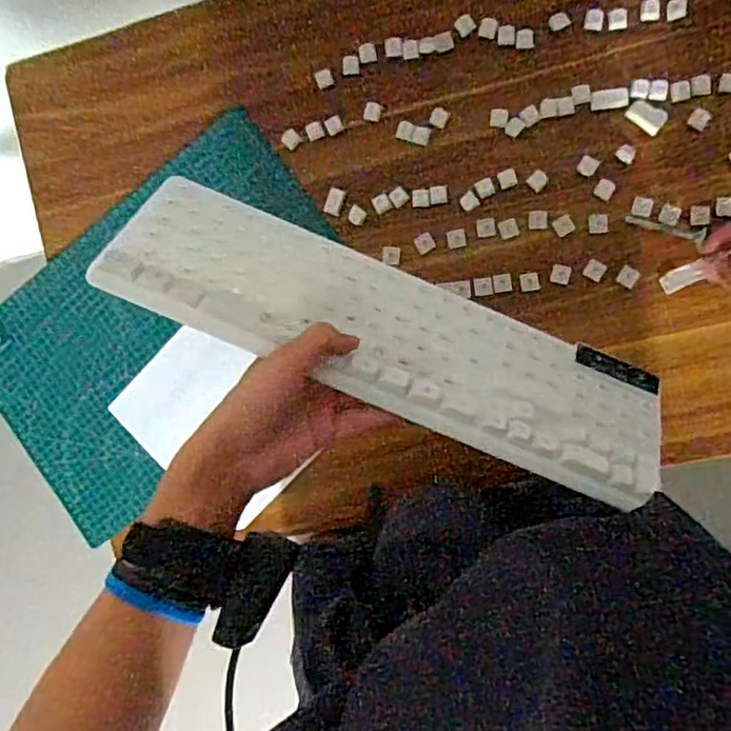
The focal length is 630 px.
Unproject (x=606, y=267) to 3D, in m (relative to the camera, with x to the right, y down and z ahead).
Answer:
(0.246, -0.101, 0.645)

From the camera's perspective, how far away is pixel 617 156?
0.645 metres

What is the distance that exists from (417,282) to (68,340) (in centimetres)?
45.9

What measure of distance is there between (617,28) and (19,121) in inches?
26.09

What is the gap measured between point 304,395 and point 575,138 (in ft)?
1.388

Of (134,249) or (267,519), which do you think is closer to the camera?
(134,249)

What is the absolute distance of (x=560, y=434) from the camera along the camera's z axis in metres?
0.455

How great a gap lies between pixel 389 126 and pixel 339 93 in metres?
0.066

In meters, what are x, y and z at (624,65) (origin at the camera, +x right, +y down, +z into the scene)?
(0.269, -0.312, 0.657)

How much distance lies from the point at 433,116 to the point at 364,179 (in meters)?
0.097

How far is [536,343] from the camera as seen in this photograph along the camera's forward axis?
0.505 meters

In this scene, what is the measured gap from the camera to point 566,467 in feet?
1.432

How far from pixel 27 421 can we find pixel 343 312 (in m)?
0.480

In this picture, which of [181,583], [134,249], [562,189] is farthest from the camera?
[562,189]

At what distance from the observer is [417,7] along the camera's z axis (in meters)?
0.657

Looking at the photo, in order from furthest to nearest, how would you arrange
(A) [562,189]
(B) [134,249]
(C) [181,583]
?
(A) [562,189], (B) [134,249], (C) [181,583]

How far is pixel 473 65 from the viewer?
26.23 inches

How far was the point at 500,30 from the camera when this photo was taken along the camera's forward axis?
0.655 meters

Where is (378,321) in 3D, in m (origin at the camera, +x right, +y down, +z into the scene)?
(0.010, -0.033, 0.476)

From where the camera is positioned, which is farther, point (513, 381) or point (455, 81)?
point (455, 81)

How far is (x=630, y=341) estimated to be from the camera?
0.649 meters

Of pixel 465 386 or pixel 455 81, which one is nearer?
pixel 465 386

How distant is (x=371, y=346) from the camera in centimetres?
45.5
